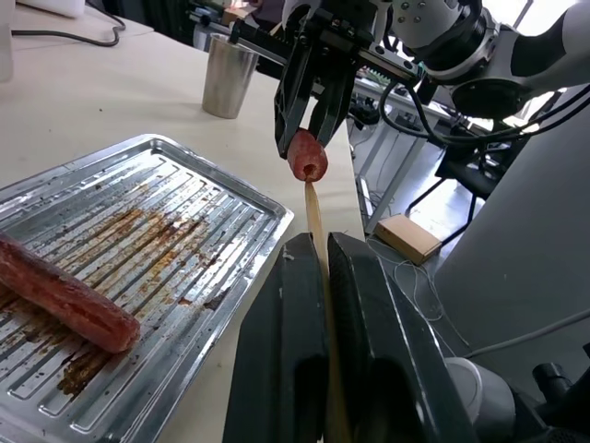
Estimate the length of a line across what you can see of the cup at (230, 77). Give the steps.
Physical size ~ 5.3 cm
Endpoints: (207, 74), (250, 80)
Apparent size = sqrt((250 - 207)**2 + (80 - 74)**2) = 43 px
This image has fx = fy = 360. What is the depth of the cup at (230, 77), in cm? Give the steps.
Distance from the camera = focal length * physical size / apparent size = 360 * 5.3 / 43 = 44.4 cm
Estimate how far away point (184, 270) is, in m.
0.218
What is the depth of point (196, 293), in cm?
20.8
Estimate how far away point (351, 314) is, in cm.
6.4
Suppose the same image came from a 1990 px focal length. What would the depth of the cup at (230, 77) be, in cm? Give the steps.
Distance from the camera = focal length * physical size / apparent size = 1990 * 5.3 / 43 = 245.3 cm
